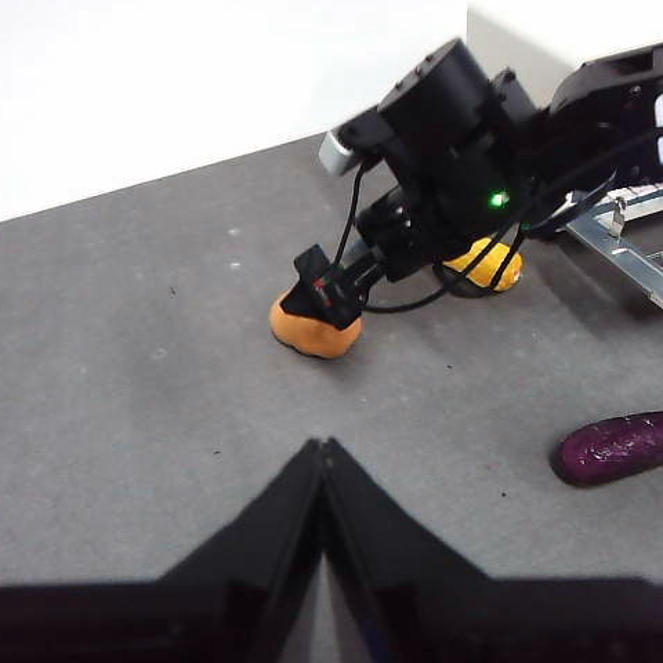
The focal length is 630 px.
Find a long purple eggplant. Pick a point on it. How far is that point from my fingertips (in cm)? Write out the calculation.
Where the fingertips would meet: at (326, 483), depth ≈ 12.3 cm
Long purple eggplant: at (609, 449), depth ≈ 43.6 cm
Forward = object depth - fingertip depth = 43.6 - 12.3 = 31.3 cm
Right of the fingertips ≈ 19.8 cm
Down from the fingertips ≈ 5.1 cm
Straight-line distance = √(forward² + right² + down²) = √(31.3² + 19.8² + 5.1²) = 37.4 cm
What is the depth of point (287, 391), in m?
0.56
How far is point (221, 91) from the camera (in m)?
0.86
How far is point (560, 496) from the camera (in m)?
0.45
